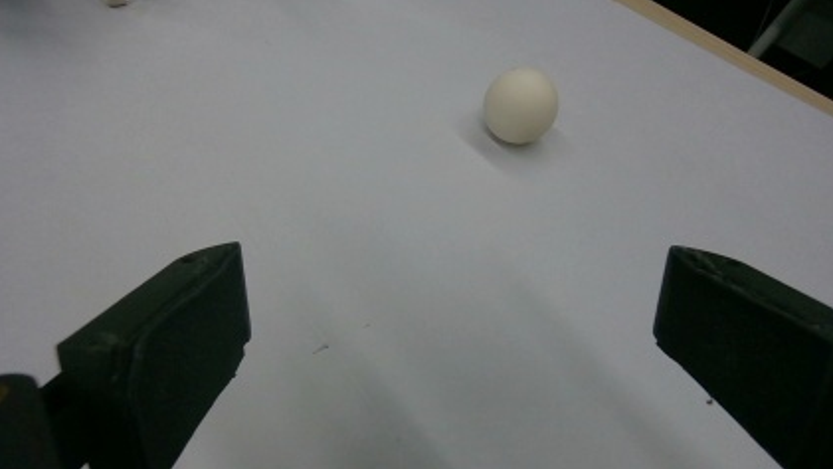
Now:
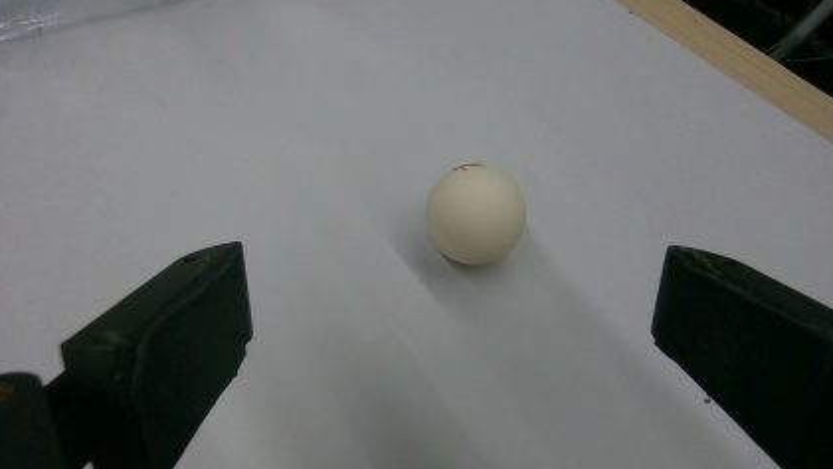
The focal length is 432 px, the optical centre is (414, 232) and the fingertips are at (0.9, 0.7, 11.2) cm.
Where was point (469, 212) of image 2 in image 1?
[518, 100]
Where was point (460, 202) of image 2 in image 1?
[512, 89]
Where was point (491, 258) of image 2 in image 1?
[531, 137]
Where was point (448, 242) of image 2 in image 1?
[501, 120]
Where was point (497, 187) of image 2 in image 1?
[539, 79]
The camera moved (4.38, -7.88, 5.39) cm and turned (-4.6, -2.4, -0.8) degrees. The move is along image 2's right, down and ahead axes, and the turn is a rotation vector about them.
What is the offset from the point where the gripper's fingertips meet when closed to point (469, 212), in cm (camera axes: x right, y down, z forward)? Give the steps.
In image 1: (518, 100)
Lens distortion: small
Corrected for the turn = (518, 100) rotated by (4.6, 2.4, 0.8) degrees = (543, 61)
Shift in y = 61 - 212 = -151 px
Pixels from centre = 61 - 232 = -171 px
Depth = (focal length × move down - pixels from centre × move ahead) / shift = (432 × (-7.88) - (-171) × 5.39) / (-151) = (-3404.16 - (-921.69)) / (-151) = -2482.47 / (-151) = 16.4 cm
Right of the camera = (x - centre x) × depth / focal length = (469 - 414) × 16.4 / 432 = 2.1 cm
Down from the camera = (y - centre y) × depth / focal length = (212 - 232) × 16.4 / 432 = -0.8 cm
From the fingertips = (right, down, depth) - fingertips = (2.1, -0.8, 16.4) - (0.9, 0.7, 11.2) = (1.2, -1.5, 5.2) cm
Between the fingers? no
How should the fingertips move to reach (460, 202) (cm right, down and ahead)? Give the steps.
In image 1: (512, 89)
Lens distortion: small
Corrected for the turn = (512, 89) rotated by (4.6, 2.4, 0.8) degrees = (537, 49)
Shift in y = 49 - 202 = -153 px
Pixels from centre = 49 - 232 = -183 px
Depth = (focal length × move down - pixels from centre × move ahead) / shift = (432 × (-7.88) - (-183) × 5.39) / (-153) = (-3404.16 - (-986.37)) / (-153) = -2417.79 / (-153) = 15.8 cm
Right of the camera = (x - centre x) × depth / focal length = (460 - 414) × 15.8 / 432 = 1.7 cm
Down from the camera = (y - centre y) × depth / focal length = (202 - 232) × 15.8 / 432 = -1.1 cm
From the fingertips = (right, down, depth) - fingertips = (1.7, -1.1, 15.8) - (0.9, 0.7, 11.2) = (0.8, -1.8, 4.6) cm
Between the fingers? no
